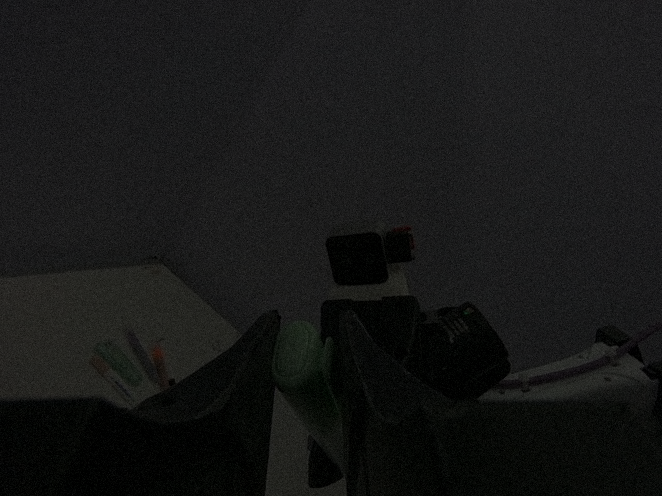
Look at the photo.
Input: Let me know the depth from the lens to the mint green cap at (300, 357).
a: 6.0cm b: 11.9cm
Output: b: 11.9cm
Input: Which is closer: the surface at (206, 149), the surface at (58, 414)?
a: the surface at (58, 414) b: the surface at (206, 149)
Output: a: the surface at (58, 414)
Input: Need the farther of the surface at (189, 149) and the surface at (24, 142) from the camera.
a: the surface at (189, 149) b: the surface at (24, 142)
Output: a: the surface at (189, 149)
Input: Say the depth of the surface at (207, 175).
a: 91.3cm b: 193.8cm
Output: a: 91.3cm
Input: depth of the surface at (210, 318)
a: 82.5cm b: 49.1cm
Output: a: 82.5cm
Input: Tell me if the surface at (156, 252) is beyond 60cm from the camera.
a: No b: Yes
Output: b: Yes
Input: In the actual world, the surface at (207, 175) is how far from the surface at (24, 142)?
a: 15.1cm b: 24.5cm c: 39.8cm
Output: c: 39.8cm
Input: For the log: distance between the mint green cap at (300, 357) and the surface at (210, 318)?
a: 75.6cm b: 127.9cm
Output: a: 75.6cm
